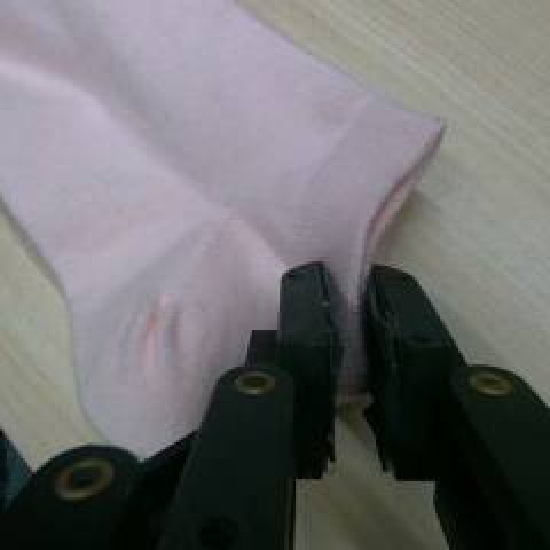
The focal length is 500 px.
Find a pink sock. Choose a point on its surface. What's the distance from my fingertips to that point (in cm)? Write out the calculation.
Where the fingertips would meet: pixel (341, 303), depth ≈ 11.2 cm
Pink sock: pixel (200, 166), depth ≈ 10.6 cm
Ahead = object depth − fingertip depth = 10.6 − 11.2 = -0.6 cm
Right of the fingertips ≈ -3.0 cm
Down from the fingertips ≈ -3.0 cm
Straight-line distance = √(ahead² + right² + down²) = √((-0.6)² + (-3.0)² + (-3.0)²) = 4.3 cm
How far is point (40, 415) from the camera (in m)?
0.119
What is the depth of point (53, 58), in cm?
12.2
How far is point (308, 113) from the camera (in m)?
0.102
